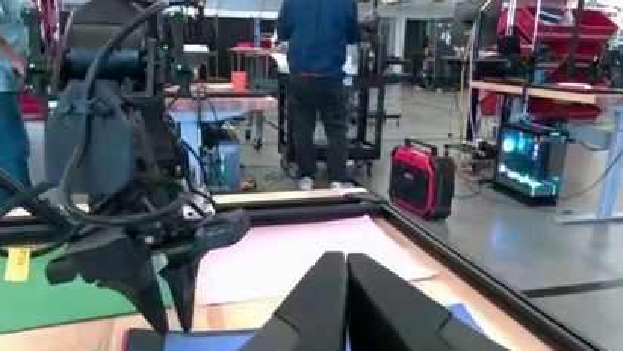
Work out whether the surface at [576, 76] or the surface at [100, 238] is the more distant one.

The surface at [576, 76]

Tell me how far into the scene the surface at [440, 200] sits, measured from the camera.

3.41 m

Give the depth of the surface at [579, 68] relative to the camera.

3.57 m

Quick one: depth of the surface at [516, 200]?

3.85 m

